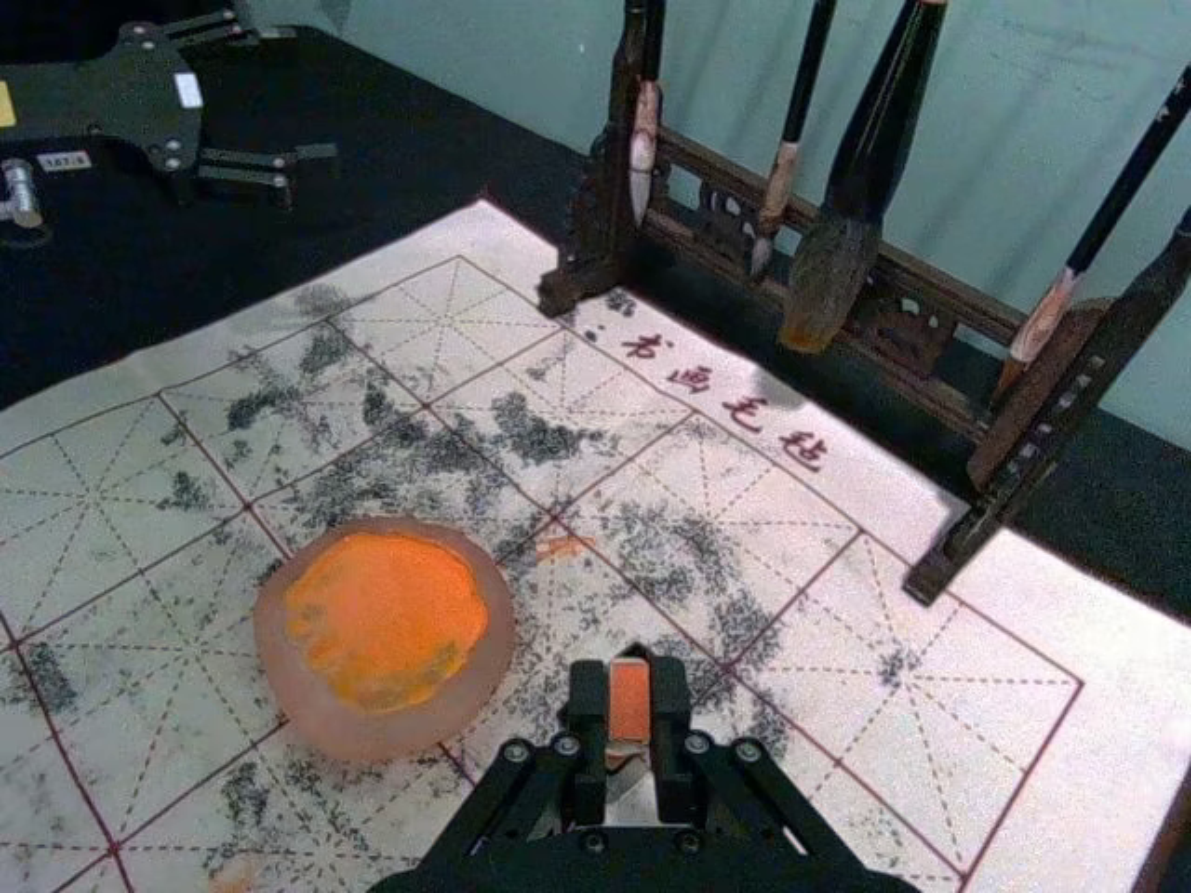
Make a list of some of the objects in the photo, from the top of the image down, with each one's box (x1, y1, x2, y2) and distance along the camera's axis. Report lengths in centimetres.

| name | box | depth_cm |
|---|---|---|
| calligraphy brush | [778, 0, 947, 352] | 28.8 |
| calligraphy brush | [750, 0, 836, 279] | 30.4 |
| dark wooden brush rack | [540, 0, 1161, 605] | 30.8 |
| calligraphy brush | [629, 0, 666, 225] | 34.3 |
| calligraphy brush | [992, 65, 1191, 404] | 24.8 |
| white calligraphy mat | [0, 203, 1191, 893] | 34.6 |
| round dish | [253, 517, 514, 761] | 26.1 |

